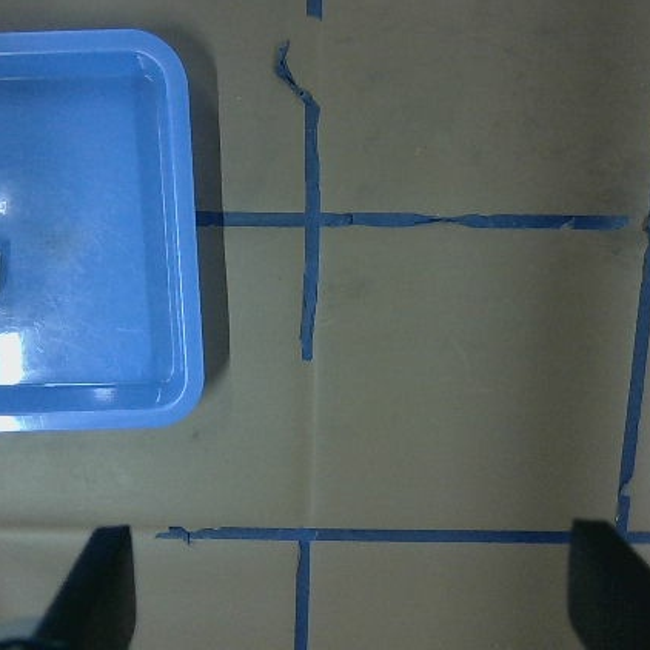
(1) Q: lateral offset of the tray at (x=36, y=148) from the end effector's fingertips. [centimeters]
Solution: From here, 19.0 cm left.
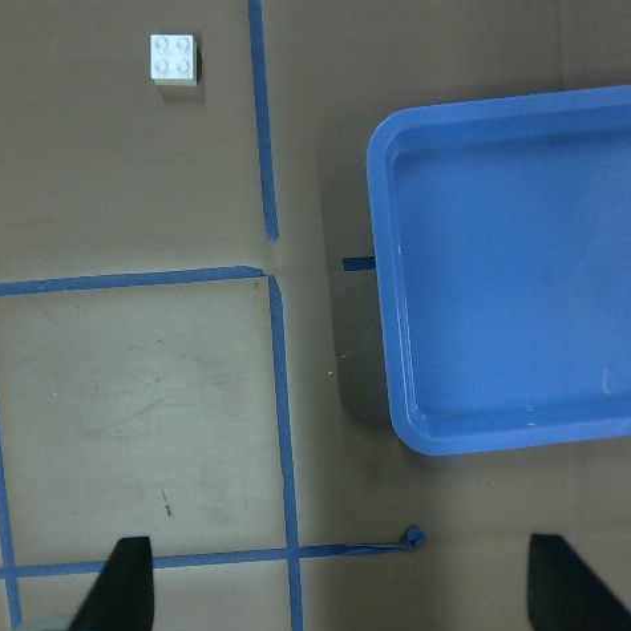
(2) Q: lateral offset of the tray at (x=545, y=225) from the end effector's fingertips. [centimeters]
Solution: From here, 18.8 cm right.
